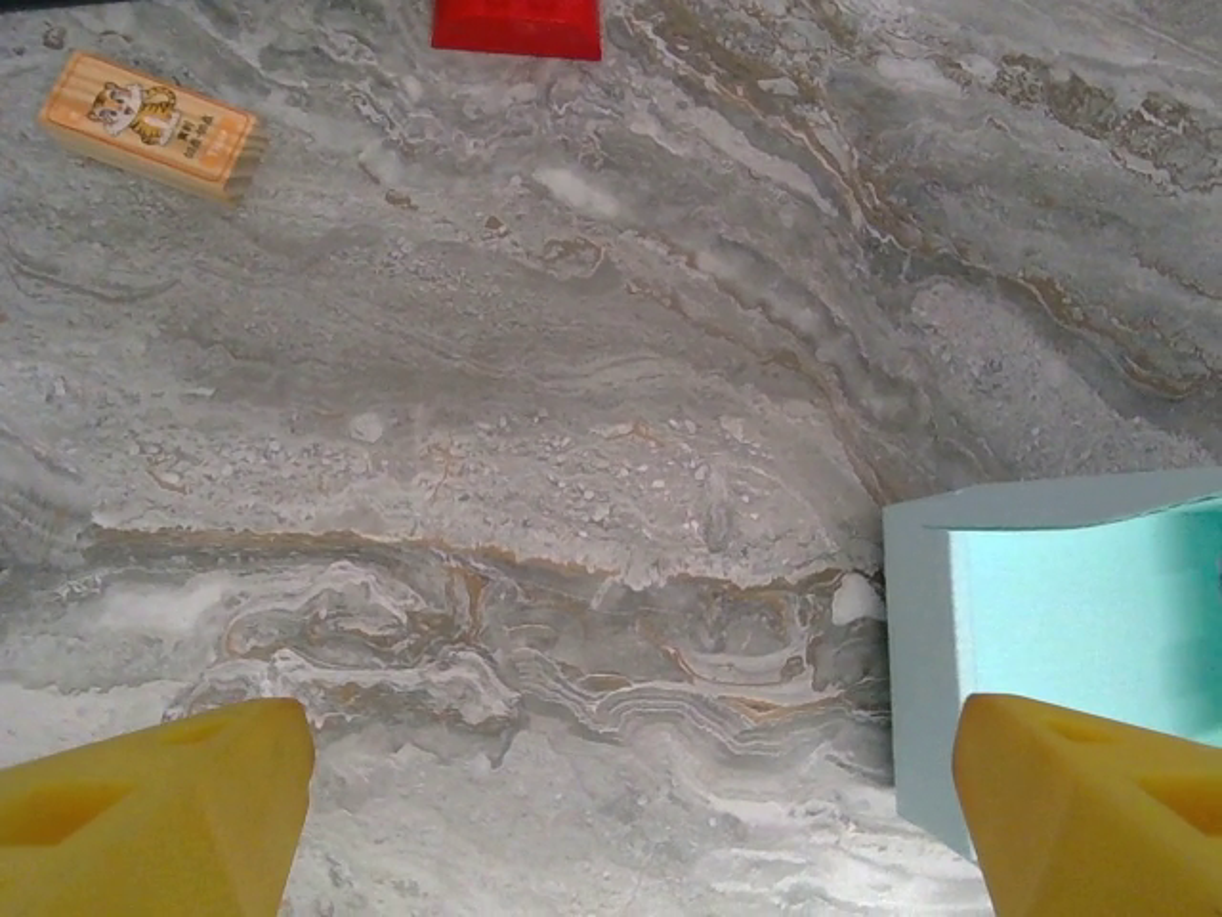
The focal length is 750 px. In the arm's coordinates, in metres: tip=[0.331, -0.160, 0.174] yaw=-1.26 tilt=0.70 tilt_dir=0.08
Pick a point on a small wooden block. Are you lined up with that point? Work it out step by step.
Small wooden block: at (149, 123)
Going straight down, the gripper lands at: (541, 678)
Gap right in the image ≈ -0.132 m
Gap up in the image ≈ 0.175 m
Image right, in the arm's axes = (cos(yaw), sin(yaw)) = (cos(-1.26), sin(-1.26)) = (0.306, -0.952)
Image up, in the arm's axes = (-sin(yaw), cos(yaw)) = (0.952, 0.306)
Move = gap right × image right + gap up × image up = -0.132 × (0.306, -0.952) + 0.175 × (0.952, 0.306) = (0.126, 0.179) m
Target = tip + move = (0.331, -0.160) + (0.126, 0.179) = (0.457, 0.019) m
Distance to move = √(0.126² + 0.179²) = 0.219 m
Lined up (within 0.02 m)? 0.219 ≥ 0.02, so no
